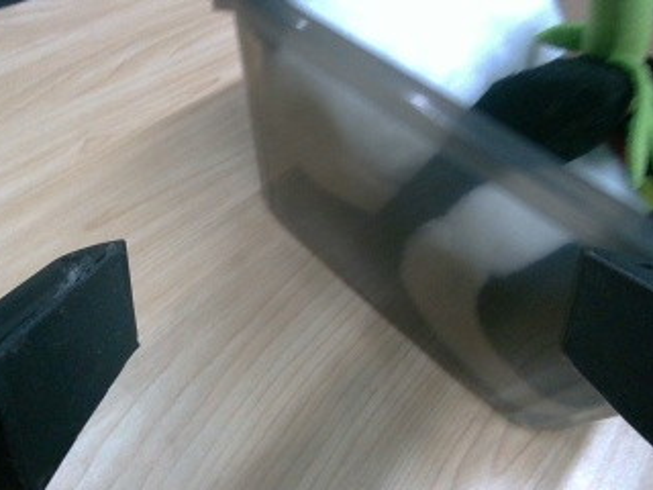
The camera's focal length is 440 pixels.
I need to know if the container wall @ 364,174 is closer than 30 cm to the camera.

Yes

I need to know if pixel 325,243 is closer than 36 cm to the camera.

Yes

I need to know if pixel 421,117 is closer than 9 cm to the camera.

No

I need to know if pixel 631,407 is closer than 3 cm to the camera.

No

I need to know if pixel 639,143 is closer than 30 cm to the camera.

Yes

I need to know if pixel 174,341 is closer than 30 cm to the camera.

Yes

